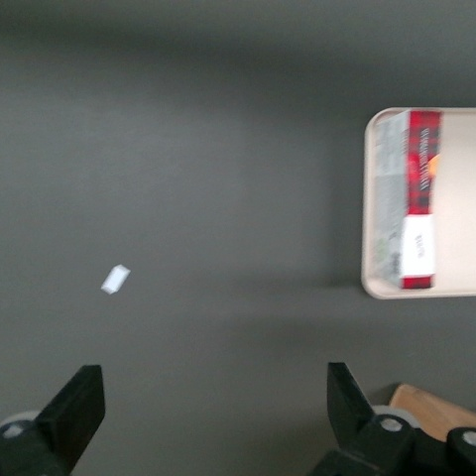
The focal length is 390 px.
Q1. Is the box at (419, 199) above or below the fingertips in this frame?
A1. In the frame, the box at (419, 199) is above the fingertips.

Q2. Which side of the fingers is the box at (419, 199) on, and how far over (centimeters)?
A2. About 22.3 centimeters to the right, I think.

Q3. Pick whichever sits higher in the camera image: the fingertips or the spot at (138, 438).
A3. In the camera image, the fingertips appear higher than the spot at (138, 438).

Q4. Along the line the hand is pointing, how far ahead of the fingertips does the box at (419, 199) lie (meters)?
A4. 0.297 meters ahead.

